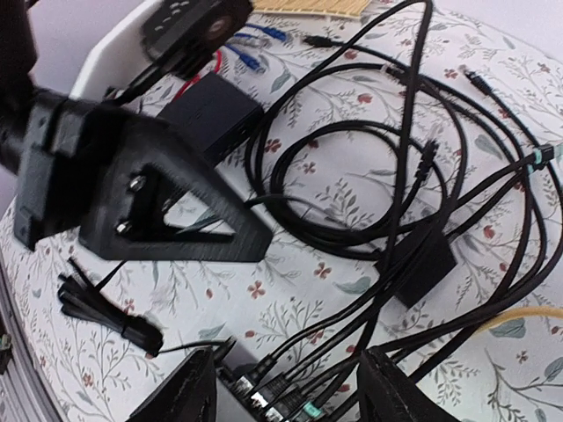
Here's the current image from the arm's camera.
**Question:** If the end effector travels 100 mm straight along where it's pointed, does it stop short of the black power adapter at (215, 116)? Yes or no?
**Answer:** yes

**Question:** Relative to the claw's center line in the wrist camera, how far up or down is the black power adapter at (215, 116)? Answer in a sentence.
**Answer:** In the gripper's frame, the black power adapter at (215, 116) sits relative to its pointing line, up or down, at 49 mm up.

